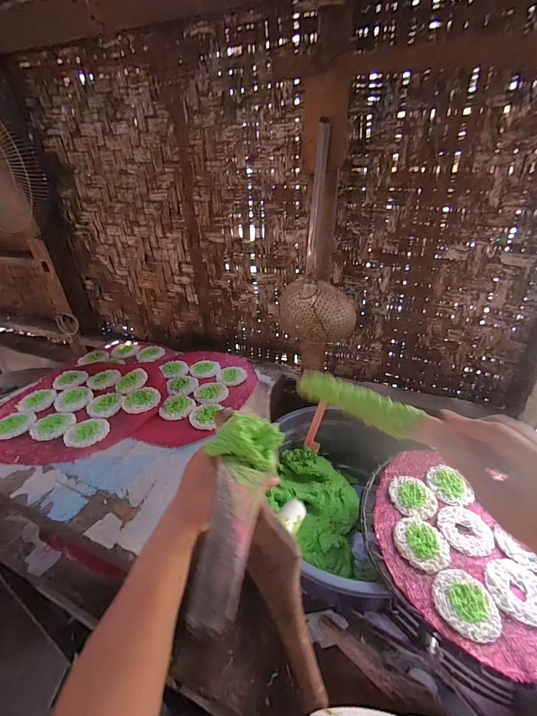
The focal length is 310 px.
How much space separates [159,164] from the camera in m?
0.894

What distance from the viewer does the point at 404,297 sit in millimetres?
827

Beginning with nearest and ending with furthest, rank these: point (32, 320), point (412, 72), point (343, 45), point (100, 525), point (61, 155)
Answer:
point (100, 525) < point (343, 45) < point (412, 72) < point (61, 155) < point (32, 320)

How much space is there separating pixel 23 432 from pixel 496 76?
1152mm

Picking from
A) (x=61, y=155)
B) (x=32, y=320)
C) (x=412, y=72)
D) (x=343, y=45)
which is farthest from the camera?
(x=32, y=320)

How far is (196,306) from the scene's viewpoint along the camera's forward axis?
108.5 centimetres

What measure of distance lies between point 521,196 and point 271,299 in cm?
61.8

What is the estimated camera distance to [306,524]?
0.670 m

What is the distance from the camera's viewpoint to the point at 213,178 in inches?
33.42

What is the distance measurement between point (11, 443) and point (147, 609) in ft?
1.756

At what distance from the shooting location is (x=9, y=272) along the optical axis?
1.414 metres

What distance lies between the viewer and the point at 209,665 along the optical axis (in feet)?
1.666

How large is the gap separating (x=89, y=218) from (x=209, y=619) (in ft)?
4.024

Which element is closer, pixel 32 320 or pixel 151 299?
pixel 151 299

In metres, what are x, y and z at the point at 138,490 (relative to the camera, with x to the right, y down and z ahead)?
(-0.217, 0.221, 0.524)

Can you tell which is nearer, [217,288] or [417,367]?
[417,367]

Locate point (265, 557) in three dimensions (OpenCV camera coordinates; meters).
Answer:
(-0.003, 0.217, 0.342)

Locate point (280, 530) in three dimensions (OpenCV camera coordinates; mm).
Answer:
(13, 188, 343)

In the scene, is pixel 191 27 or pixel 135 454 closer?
pixel 135 454

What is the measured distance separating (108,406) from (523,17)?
1.078 meters

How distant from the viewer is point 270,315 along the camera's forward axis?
0.999 m

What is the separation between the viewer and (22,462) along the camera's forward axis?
57.9cm

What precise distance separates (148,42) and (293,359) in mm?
895
